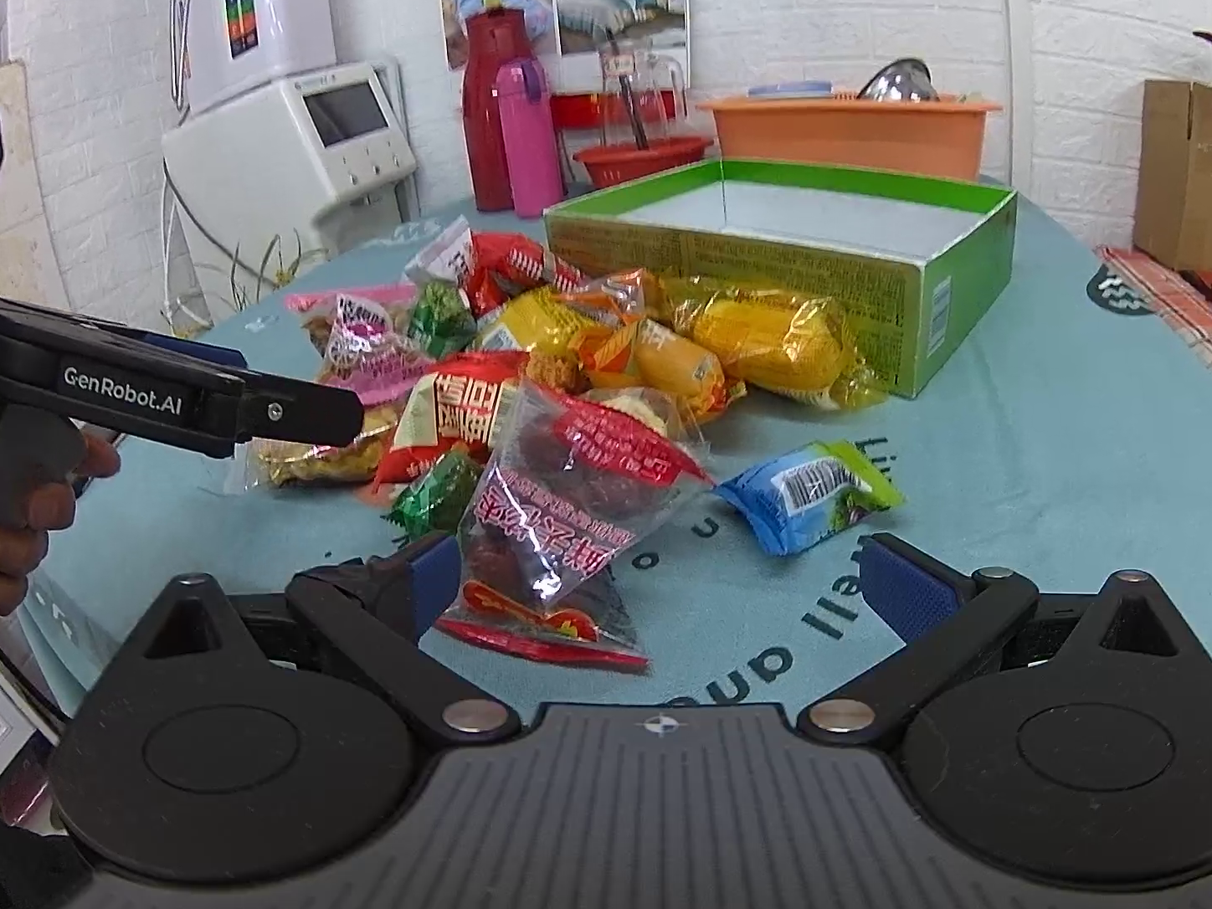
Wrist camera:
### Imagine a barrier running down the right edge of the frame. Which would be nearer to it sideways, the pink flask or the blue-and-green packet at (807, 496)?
the blue-and-green packet

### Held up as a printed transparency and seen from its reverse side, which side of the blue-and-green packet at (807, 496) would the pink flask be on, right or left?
right

